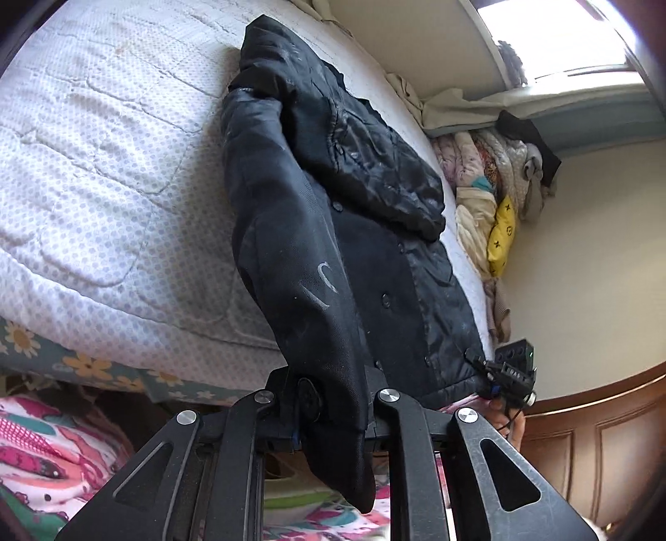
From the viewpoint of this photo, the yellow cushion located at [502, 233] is 86.1 centimetres away.
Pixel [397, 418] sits 7.2 centimetres from the camera.
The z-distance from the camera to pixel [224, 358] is 16.1 centimetres.
